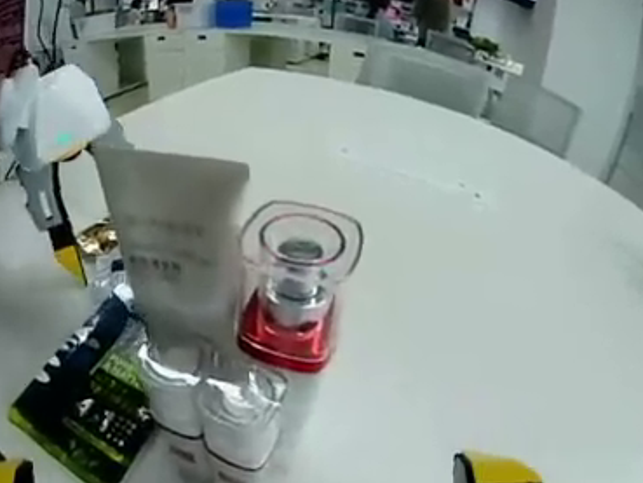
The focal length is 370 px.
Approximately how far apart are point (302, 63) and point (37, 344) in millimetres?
4546

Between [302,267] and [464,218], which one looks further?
[464,218]

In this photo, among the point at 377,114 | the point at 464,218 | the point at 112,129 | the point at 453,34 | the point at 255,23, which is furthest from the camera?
the point at 453,34

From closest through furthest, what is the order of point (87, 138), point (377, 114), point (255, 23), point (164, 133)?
point (87, 138), point (164, 133), point (377, 114), point (255, 23)

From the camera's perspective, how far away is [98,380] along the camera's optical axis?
21.6cm

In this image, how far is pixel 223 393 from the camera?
11.6 cm

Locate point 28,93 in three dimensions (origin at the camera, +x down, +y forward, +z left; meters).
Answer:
(-0.104, 0.162, 0.172)

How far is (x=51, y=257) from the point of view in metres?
0.314

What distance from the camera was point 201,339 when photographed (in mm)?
133

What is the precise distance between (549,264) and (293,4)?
16.456 ft

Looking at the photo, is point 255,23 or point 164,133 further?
point 255,23

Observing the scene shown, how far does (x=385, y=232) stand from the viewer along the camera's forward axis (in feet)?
1.386

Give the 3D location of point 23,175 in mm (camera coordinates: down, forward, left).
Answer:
(-65, 221, 232)

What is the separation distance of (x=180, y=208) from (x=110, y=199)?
30 millimetres

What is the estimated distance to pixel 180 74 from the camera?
2530mm

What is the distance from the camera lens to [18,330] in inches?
9.24

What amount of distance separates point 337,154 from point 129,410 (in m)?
0.480

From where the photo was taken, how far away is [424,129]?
77.5 cm

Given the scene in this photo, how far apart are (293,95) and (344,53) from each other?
1.554m

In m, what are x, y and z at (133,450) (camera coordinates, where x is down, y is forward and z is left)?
(0.132, 0.182, 0.116)

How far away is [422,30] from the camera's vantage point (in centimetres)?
333.8

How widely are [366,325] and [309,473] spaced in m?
0.138

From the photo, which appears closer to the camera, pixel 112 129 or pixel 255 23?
pixel 112 129
